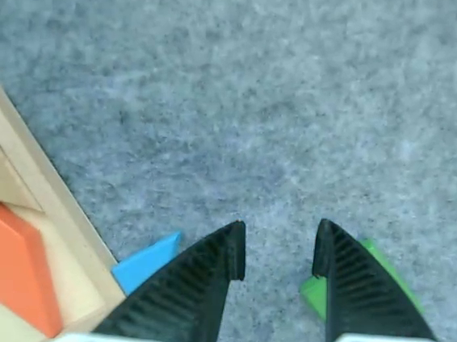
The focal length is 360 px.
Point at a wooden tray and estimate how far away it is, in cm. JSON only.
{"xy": [33, 189], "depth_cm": 15.0}
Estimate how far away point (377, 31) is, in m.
0.134
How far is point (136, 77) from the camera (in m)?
0.147
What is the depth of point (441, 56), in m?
0.133
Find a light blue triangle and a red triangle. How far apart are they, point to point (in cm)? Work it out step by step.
Light blue triangle: at (137, 268), depth ≈ 15.3 cm
Red triangle: at (27, 293), depth ≈ 15.5 cm
Gap across the image ≈ 4.9 cm
Depth gap = 15.5 − 15.3 = 0.2 cm
Total distance = √(gap across the image² + depth gap²) = √(4.9² + 0.2²) = 4.9 cm
